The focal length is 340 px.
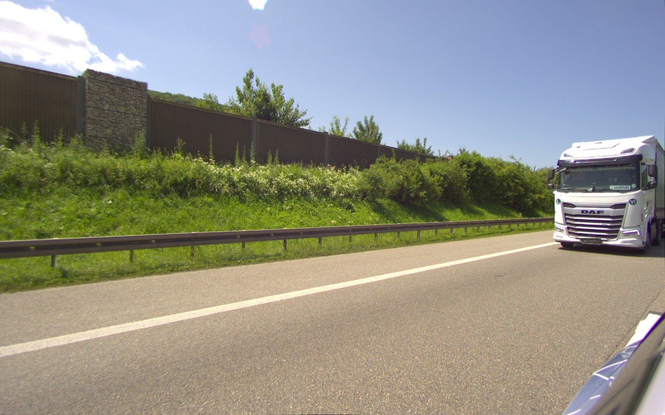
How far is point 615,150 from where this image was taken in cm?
1127

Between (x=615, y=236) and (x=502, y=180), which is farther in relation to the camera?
(x=502, y=180)

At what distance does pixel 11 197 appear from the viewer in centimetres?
928

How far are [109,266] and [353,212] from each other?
1118 cm

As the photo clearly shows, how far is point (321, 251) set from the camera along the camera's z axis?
1010cm

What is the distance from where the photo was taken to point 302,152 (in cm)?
1961

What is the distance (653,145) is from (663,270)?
5912mm

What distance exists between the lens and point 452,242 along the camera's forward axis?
43.7 ft

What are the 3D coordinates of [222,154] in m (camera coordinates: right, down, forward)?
(-5.01, -2.26, 16.39)

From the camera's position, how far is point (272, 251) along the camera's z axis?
31.1 ft

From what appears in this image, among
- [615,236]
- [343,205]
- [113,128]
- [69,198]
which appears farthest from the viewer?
[343,205]

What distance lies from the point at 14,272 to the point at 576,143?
17.5m

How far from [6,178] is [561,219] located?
57.2 feet

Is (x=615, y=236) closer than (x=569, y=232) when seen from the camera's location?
Yes

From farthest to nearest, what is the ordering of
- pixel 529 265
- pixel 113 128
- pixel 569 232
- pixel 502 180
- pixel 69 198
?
pixel 502 180 > pixel 113 128 > pixel 569 232 > pixel 69 198 > pixel 529 265

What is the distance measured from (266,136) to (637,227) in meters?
15.3

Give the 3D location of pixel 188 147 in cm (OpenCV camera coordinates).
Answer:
(-621, -241, 1529)

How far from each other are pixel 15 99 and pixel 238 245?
30.5ft

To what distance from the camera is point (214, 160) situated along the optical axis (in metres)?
16.1

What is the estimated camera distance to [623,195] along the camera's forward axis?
1092cm

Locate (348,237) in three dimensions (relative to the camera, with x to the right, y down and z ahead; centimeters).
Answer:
(70, 111, 1174)

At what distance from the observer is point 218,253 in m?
8.51

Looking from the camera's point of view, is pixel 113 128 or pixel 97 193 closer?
pixel 97 193
